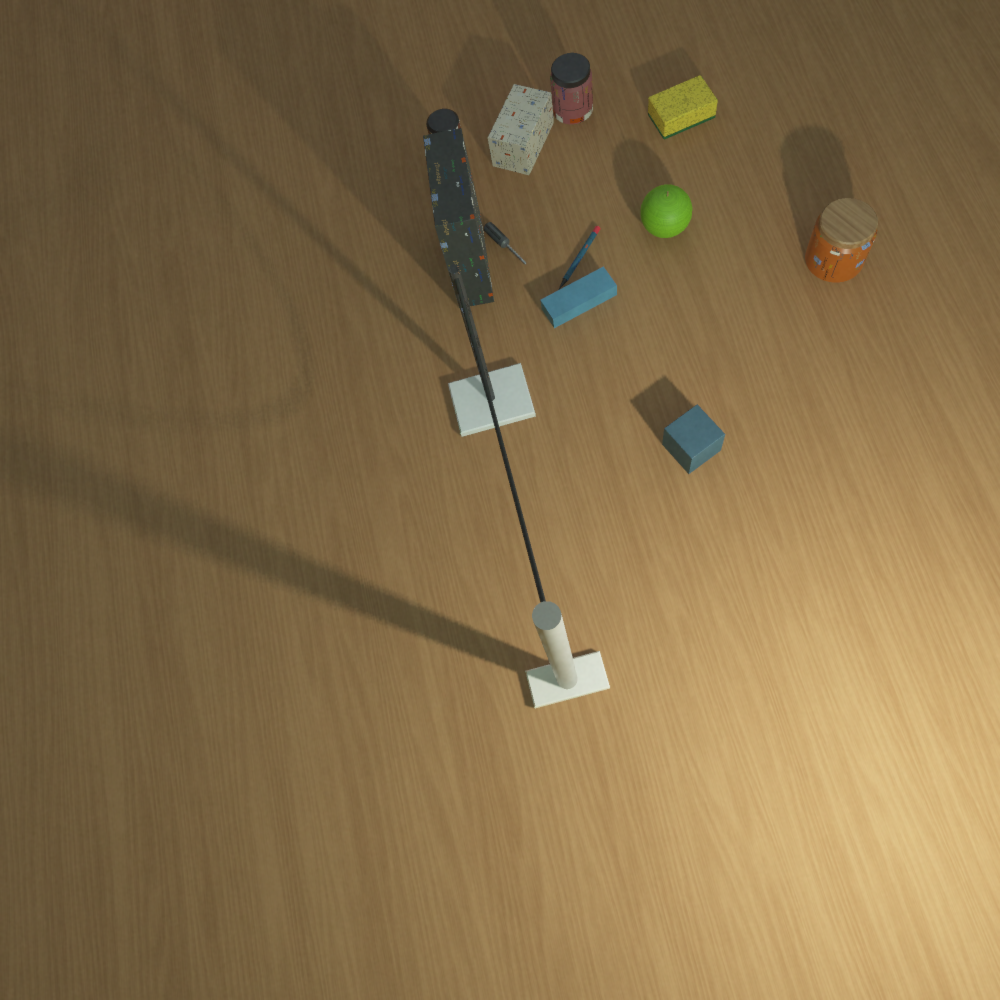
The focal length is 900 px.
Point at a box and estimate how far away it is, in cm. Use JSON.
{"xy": [458, 212], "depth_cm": 127.6}
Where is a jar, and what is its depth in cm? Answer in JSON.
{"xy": [841, 240], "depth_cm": 131.7}
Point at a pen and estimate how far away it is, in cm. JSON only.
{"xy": [580, 255], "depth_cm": 146.9}
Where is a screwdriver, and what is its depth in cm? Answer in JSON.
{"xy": [500, 238], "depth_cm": 148.7}
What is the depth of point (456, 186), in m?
1.292
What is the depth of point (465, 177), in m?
1.295
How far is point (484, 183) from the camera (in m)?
1.552
